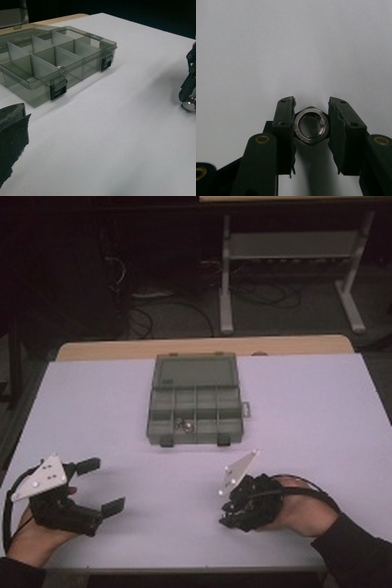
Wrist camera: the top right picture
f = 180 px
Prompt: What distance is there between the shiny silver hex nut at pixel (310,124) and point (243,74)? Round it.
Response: Approx. 6 cm.

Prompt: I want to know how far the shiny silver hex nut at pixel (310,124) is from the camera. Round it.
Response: Approx. 9 cm.

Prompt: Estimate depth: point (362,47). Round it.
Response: Approx. 13 cm.

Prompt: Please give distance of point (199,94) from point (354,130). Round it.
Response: Approx. 11 cm.

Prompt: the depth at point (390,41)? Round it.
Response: Approx. 13 cm.

